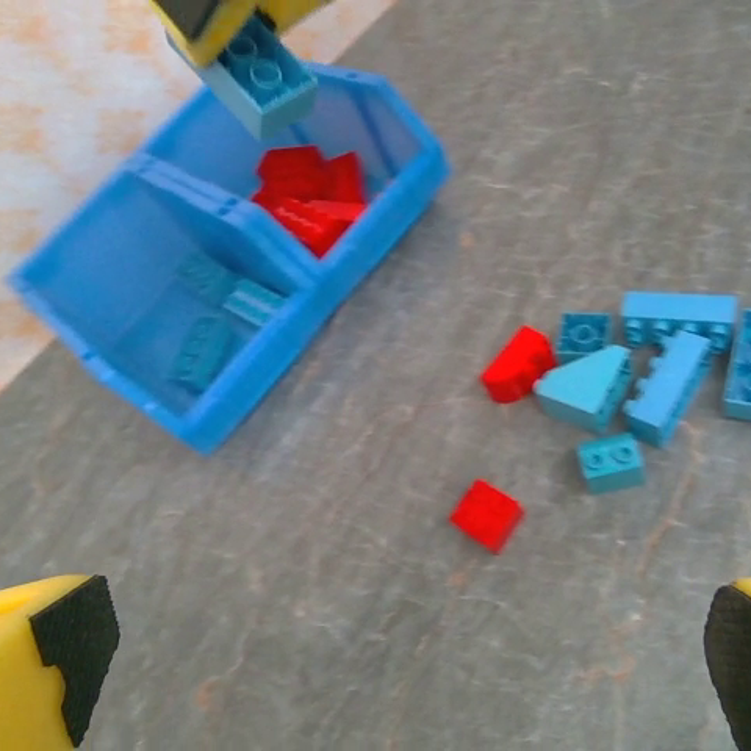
<question>To fill a windowsill from end to end, which would you need a smaller number of, the red lego at (485,515) or the blue bin at (100,280)?</question>
<answer>The blue bin.</answer>
<question>If you need the shorter item, which of the red lego at (485,515) or the blue bin at (100,280) should you not choose?</question>
<answer>The blue bin.</answer>
